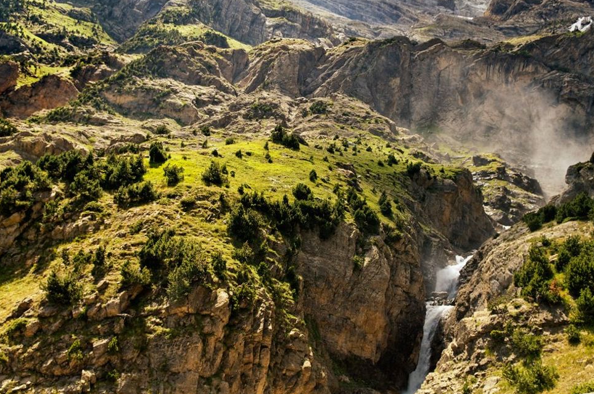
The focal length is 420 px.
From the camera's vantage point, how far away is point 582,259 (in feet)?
120

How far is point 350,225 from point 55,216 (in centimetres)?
3836

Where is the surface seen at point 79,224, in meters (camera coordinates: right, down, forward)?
(-23.50, 2.94, 46.39)

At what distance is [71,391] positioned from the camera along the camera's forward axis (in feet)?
110

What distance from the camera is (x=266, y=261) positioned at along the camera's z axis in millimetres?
49745

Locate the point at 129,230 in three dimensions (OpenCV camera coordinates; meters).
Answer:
(-17.96, 3.58, 45.95)

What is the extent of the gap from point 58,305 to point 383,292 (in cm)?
4058

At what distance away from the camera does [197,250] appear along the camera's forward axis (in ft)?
142

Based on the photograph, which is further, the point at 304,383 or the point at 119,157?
the point at 119,157

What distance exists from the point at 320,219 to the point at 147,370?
31921 millimetres

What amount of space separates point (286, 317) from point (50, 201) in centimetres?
2930

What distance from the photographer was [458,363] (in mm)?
39532

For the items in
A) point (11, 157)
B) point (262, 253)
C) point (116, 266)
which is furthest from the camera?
point (11, 157)

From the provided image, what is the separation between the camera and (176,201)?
51792 millimetres

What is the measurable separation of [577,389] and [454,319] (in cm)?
2994

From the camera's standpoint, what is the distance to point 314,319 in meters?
55.6

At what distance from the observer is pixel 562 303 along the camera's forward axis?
116 ft

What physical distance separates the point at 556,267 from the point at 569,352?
440 inches

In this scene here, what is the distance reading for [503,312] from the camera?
124 ft

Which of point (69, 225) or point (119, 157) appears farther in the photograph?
point (119, 157)

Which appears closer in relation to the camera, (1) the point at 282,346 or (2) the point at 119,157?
(1) the point at 282,346

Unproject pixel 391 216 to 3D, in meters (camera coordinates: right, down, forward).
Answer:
(17.02, 3.57, 76.08)

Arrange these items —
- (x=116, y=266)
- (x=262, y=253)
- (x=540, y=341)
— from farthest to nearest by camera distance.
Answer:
(x=262, y=253) → (x=116, y=266) → (x=540, y=341)
